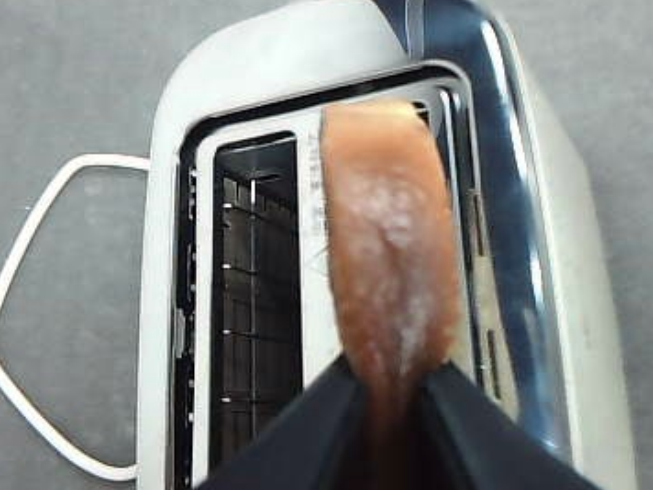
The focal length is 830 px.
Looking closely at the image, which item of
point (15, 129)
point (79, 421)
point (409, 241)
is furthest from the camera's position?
point (15, 129)

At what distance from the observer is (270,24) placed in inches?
12.73

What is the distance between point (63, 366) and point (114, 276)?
0.068 m

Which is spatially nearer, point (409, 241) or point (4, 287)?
point (409, 241)

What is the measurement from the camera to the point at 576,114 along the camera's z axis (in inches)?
17.69

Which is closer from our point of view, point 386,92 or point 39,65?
point 386,92

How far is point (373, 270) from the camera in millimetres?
115

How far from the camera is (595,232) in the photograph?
0.417m

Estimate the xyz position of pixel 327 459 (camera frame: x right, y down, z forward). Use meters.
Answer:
(0.000, 0.024, 0.096)

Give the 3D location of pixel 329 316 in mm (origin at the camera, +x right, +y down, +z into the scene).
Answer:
(1, 25, 291)

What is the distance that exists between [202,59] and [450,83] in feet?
0.346

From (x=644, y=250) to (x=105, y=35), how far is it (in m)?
0.413

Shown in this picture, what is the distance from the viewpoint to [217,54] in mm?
331

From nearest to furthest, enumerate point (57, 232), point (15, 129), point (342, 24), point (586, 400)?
point (586, 400), point (342, 24), point (57, 232), point (15, 129)

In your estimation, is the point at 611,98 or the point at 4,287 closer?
the point at 611,98

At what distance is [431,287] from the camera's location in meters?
0.116

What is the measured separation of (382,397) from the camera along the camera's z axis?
0.115 metres

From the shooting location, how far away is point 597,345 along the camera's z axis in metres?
0.342

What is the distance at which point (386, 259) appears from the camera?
116 mm

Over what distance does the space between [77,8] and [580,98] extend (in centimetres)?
39.1

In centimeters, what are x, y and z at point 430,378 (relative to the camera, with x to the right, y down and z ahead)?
(1.4, 1.8, 11.5)

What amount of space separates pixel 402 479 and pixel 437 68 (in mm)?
198

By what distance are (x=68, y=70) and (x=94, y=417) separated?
254 millimetres
